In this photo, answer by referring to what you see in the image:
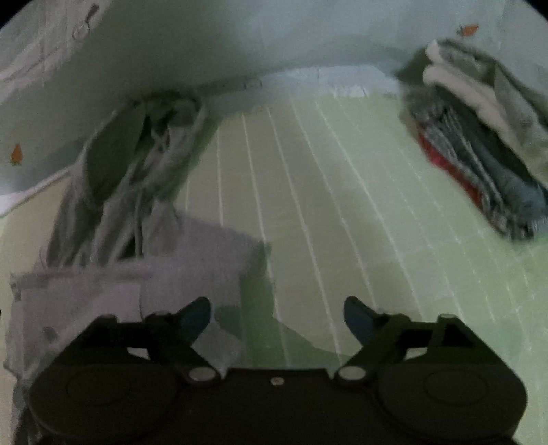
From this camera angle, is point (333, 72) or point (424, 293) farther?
point (333, 72)

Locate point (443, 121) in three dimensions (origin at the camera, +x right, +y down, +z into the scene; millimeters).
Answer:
(208, -146, 252)

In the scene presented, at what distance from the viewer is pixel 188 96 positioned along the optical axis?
31.9 centimetres

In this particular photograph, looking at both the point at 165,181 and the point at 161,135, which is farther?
the point at 161,135

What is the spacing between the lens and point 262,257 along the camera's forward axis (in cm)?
21.6

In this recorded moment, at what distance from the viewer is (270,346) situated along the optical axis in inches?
6.88

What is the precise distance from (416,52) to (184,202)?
430 millimetres

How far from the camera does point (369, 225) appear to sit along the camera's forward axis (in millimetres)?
225

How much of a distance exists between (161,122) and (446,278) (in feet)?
1.324

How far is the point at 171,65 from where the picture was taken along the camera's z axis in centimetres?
25.7

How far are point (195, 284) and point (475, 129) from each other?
344mm

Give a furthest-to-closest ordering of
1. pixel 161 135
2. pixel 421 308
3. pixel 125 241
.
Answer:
pixel 161 135 > pixel 125 241 > pixel 421 308

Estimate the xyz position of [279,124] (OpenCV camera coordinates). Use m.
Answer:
(0.000, -0.150, 0.322)

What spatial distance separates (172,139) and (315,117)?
19.6 centimetres

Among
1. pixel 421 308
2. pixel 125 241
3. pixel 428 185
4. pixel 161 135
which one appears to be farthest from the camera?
pixel 161 135

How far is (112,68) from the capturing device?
0.721ft

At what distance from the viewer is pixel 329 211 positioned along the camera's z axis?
237mm

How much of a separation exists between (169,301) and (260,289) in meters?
0.074

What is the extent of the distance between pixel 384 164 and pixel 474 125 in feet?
0.441

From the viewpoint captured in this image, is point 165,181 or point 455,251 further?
point 165,181

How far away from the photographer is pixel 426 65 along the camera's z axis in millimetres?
316

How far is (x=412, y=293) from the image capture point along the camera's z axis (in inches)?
7.34

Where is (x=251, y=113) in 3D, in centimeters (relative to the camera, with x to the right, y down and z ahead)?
(-4.1, -17.9, 34.3)
